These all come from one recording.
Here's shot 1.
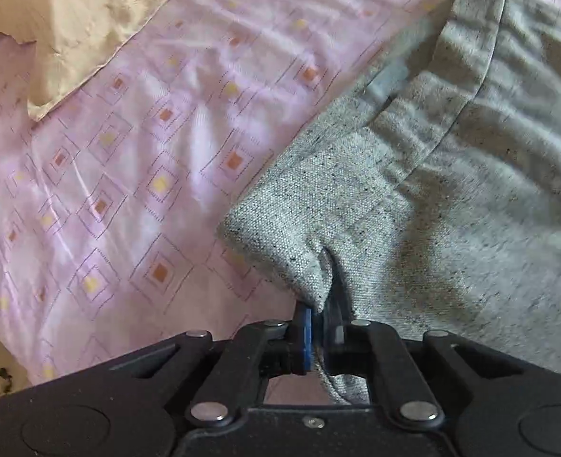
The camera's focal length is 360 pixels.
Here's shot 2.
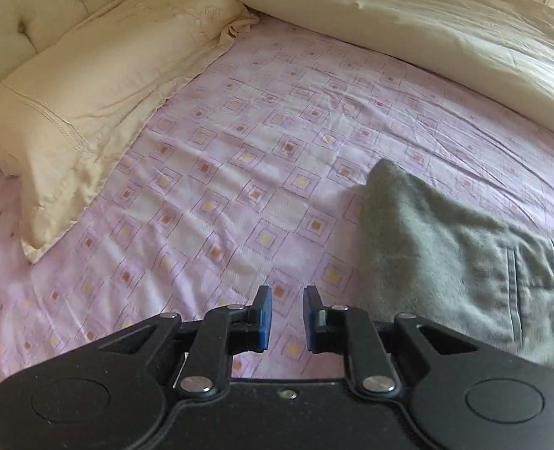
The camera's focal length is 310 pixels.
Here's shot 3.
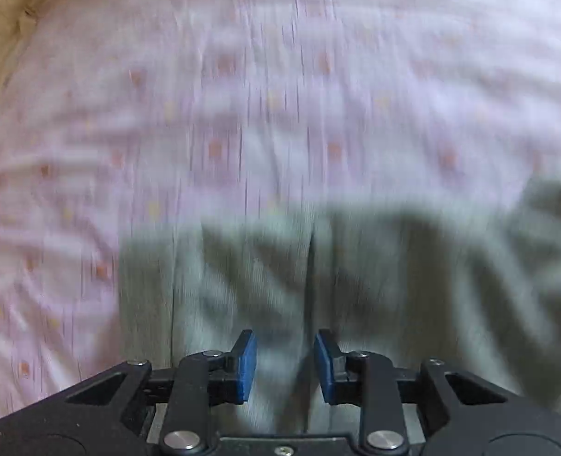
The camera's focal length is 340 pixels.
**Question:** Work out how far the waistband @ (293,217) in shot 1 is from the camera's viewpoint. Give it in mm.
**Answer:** 163 millimeters

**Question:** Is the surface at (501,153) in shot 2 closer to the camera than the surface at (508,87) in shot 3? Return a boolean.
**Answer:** False

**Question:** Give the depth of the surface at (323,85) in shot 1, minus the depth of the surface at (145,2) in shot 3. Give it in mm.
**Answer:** -76 millimeters

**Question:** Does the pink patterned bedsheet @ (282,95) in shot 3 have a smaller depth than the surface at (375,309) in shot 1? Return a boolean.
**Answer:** False

